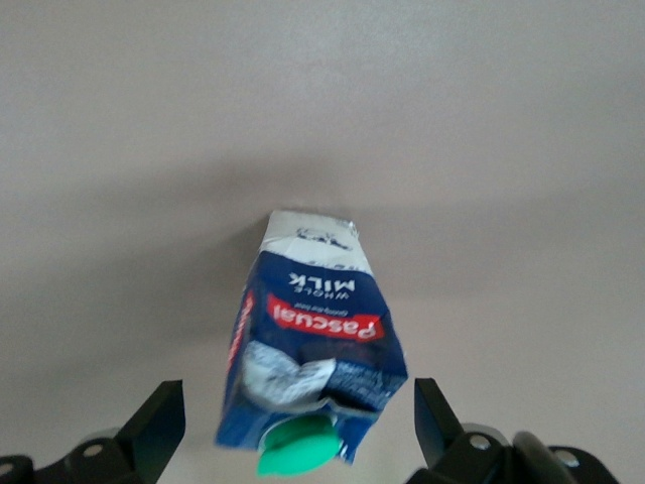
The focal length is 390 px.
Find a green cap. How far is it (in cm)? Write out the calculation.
Position in the image: (303, 443)
Endpoints: (259, 458), (335, 433)
Size in pixels = sqrt((335 - 259)^2 + (458 - 433)^2) = 80 px
True size: about 3.3 cm
Depth = focal length * true size / size in pixels = 390 * 3.3 / 80 = 16.1 cm
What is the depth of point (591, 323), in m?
0.39
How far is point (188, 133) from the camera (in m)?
0.30
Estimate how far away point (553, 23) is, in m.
0.29
